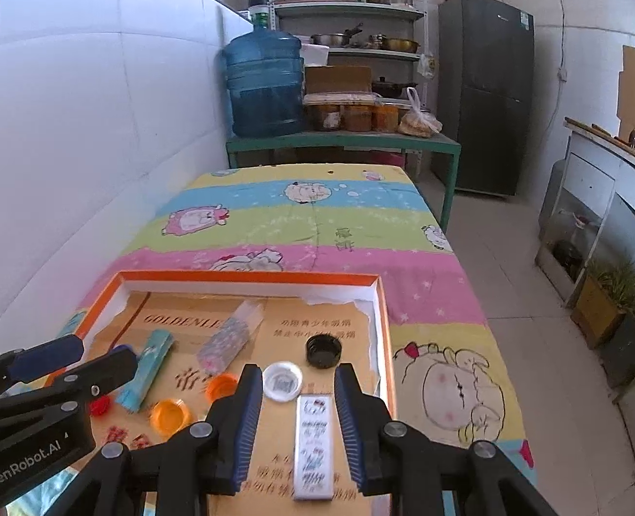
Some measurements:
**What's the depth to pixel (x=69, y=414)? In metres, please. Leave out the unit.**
0.065

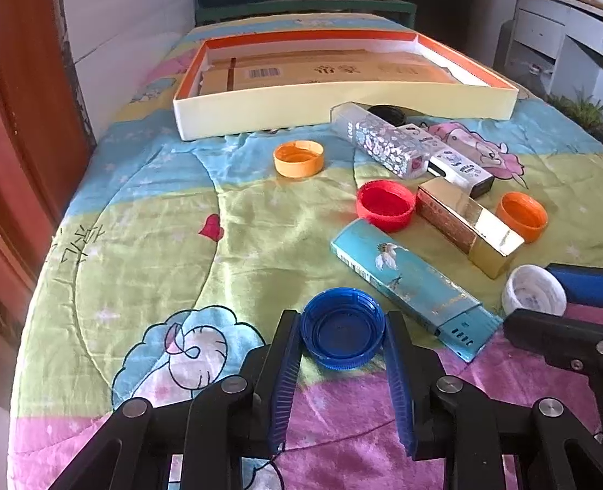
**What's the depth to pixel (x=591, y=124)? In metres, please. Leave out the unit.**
0.933

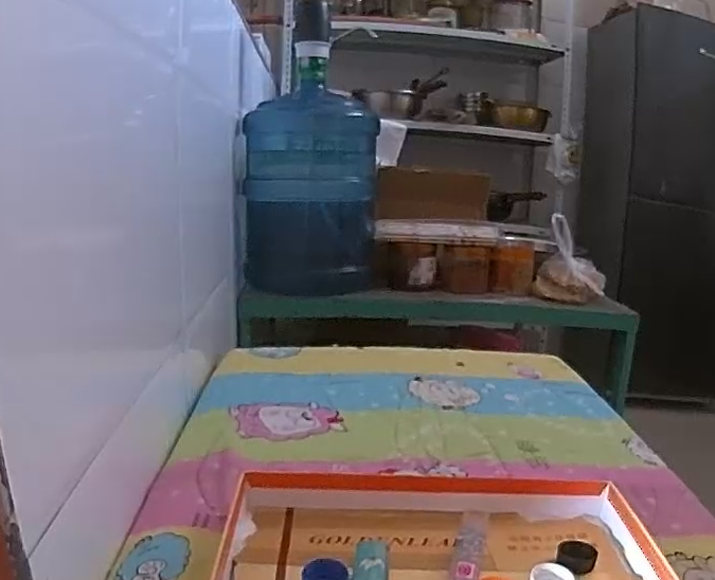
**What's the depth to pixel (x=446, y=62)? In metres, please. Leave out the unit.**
2.516

